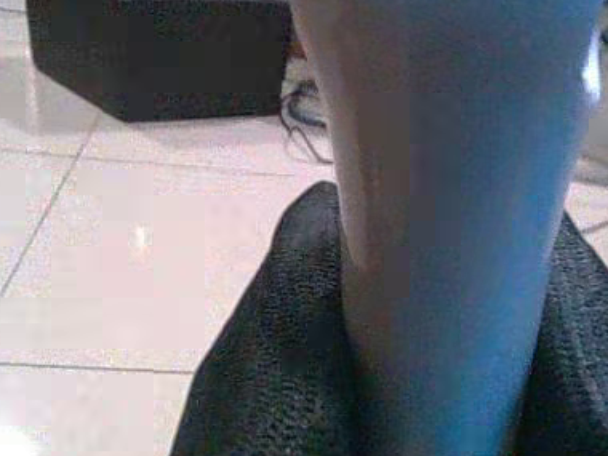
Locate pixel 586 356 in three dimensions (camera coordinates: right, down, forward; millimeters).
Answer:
(26, 12, 59)

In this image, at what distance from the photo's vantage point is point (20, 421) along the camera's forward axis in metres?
0.815

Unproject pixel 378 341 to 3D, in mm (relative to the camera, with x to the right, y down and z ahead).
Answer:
(7, 11, 63)

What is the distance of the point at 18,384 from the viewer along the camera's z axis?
85.4 centimetres

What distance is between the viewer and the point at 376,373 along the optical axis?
6.4 cm

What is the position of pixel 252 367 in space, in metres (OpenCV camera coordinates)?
(-0.005, 0.013, 0.065)

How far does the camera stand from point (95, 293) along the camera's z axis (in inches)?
38.67

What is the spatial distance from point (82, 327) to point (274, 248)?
3.001ft

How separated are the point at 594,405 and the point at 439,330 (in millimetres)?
14

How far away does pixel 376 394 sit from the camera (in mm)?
65

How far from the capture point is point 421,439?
0.209ft

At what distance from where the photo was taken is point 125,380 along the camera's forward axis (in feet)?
2.867

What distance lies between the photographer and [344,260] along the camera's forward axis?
0.064 meters

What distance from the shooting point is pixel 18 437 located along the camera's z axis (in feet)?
2.626
